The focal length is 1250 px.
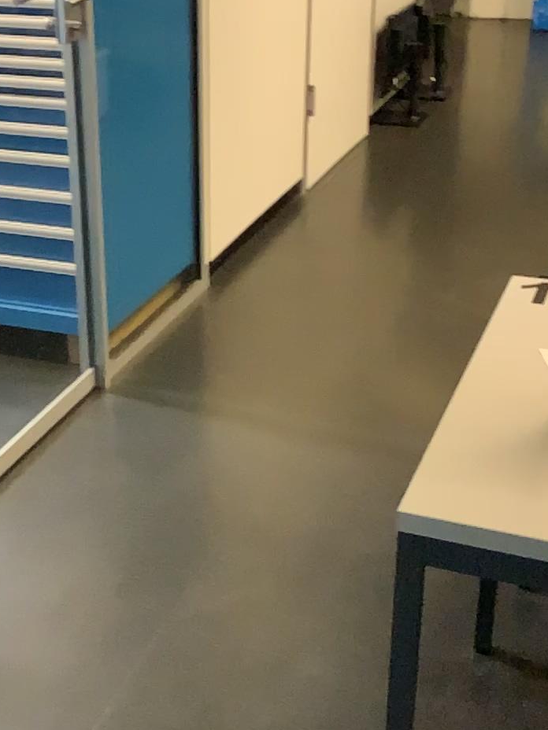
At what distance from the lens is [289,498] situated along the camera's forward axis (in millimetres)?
2852

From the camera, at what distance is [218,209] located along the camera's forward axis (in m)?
4.20

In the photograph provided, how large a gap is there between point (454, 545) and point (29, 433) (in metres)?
1.80

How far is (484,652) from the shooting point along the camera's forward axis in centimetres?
234

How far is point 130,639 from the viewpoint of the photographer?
2379 millimetres

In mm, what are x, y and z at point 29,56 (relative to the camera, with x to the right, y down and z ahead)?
(-625, -792, 3179)

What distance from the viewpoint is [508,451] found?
1524mm

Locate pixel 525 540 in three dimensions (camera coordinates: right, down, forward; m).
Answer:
(0.27, 0.19, 1.37)

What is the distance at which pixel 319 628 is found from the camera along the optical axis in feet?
7.96

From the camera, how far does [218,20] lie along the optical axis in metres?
3.93

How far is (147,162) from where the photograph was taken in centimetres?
365

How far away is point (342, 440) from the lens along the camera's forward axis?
3.10 m

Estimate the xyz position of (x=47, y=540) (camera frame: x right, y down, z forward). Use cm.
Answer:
(-49, 38, 268)
